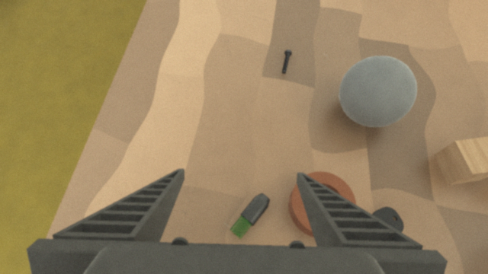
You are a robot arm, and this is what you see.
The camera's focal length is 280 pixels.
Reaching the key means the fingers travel 5.0 inches right, 2.7 inches down and 2.6 inches forward.
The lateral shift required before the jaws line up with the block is 7.5 inches right.
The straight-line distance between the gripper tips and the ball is 5.9 inches.
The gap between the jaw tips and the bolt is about 7.8 inches.
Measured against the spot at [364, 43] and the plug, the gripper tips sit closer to the plug.
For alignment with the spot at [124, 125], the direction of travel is left.
